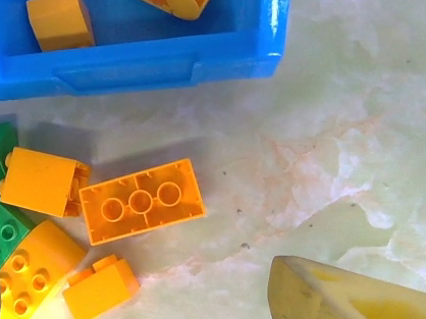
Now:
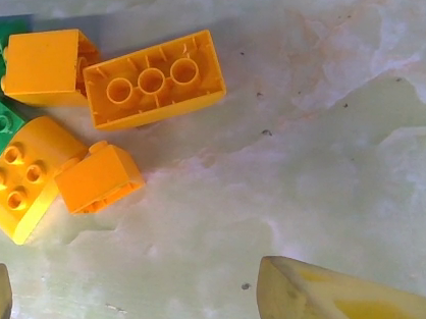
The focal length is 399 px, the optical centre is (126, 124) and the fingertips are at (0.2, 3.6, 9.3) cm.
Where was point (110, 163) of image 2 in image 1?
[112, 282]
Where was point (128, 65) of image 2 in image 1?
[120, 186]
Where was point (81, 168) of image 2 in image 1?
[86, 285]
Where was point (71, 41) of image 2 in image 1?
[69, 167]
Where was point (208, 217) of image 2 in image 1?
out of view
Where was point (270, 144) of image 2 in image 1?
[248, 256]
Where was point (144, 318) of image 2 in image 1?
out of view
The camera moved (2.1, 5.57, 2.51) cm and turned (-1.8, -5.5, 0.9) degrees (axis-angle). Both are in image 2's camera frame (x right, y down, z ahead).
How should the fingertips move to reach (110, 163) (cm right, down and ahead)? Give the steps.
Same point in image 1: (112, 282)
Lens distortion: small
With the camera's turn undone = (112, 282) rotated by (1.8, 5.5, -0.9) degrees = (153, 268)
Shift in y = 268 - 163 = 105 px
Pixels from centre = 268 - 124 = 144 px
Depth = (focal length * move down - pixels from centre * move ahead) / shift = (399 * 5.57 - 144 * 2.51) / 105 = (2222.43 - 361.44) / 105 = 1860.99 / 105 = 17.7 cm
Right of the camera = (x - centre x) * depth / focal length = (110 - 126) * 17.7 / 399 = -0.7 cm
Down from the camera = (y - centre y) * depth / focal length = (163 - 124) * 17.7 / 399 = 1.7 cm
From the fingertips = (right, down, depth) - fingertips = (-0.7, 1.7, 17.7) - (0.2, 3.6, 9.3) = (-0.9, -1.9, 8.4) cm
If I closed now, would that point be between the fingertips? no
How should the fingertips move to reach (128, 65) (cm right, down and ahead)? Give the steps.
Same point in image 1: (120, 186)
Lens distortion: small
With the camera's turn undone = (120, 186) rotated by (1.8, 5.5, -0.9) degrees = (159, 173)
Shift in y = 173 - 65 = 108 px
Pixels from centre = 173 - 124 = 49 px
Depth = (focal length * move down - pixels from centre * move ahead) / shift = (399 * 5.57 - 49 * 2.51) / 108 = (2222.43 - 122.99) / 108 = 2099.44 / 108 = 19.4 cm
Right of the camera = (x - centre x) * depth / focal length = (128 - 126) * 19.4 / 399 = 0.1 cm
Down from the camera = (y - centre y) * depth / focal length = (65 - 124) * 19.4 / 399 = -2.9 cm
From the fingertips = (right, down, depth) - fingertips = (0.1, -2.9, 19.4) - (0.2, 3.6, 9.3) = (-0.1, -6.5, 10.1) cm
If I closed now, would that point be between the fingertips? no
